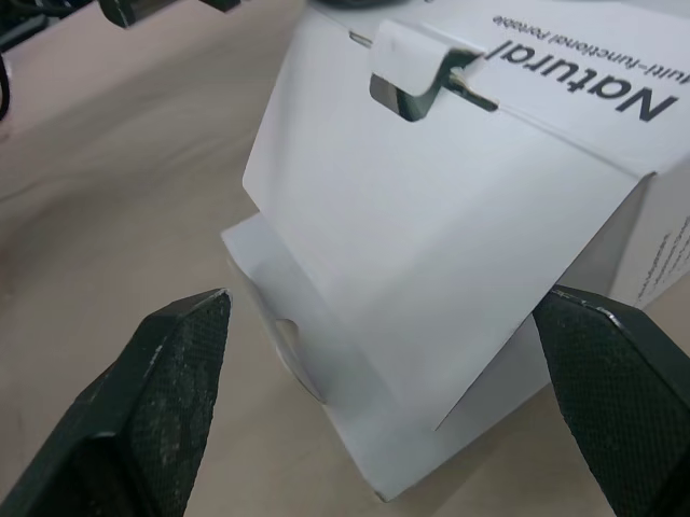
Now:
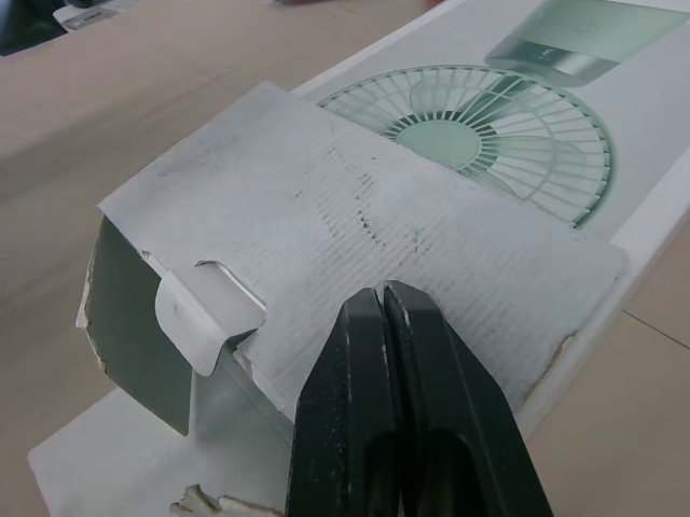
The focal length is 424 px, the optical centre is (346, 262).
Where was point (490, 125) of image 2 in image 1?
out of view
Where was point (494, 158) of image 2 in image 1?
out of view
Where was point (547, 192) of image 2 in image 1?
out of view
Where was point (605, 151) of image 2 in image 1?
out of view
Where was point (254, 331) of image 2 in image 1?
[474, 54]
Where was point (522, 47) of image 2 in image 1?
out of view
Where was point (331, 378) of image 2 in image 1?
on the gripper
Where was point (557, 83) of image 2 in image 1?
out of view
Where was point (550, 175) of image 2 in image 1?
out of view
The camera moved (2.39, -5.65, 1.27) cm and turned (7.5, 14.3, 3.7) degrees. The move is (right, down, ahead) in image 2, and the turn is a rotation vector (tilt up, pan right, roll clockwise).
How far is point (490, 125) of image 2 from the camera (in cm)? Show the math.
Match in image 1: out of view, so can't triangulate
Depth by eye ≈ 15.4 cm
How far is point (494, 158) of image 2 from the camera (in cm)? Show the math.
Match in image 1: out of view, so can't triangulate
Depth by eye ≈ 14.2 cm
